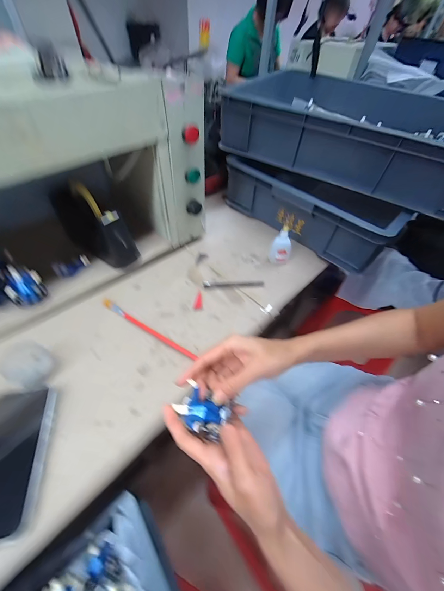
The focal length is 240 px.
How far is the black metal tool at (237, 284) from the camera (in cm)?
48.0
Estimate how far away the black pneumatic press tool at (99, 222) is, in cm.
46.2
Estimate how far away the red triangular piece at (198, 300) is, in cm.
45.5
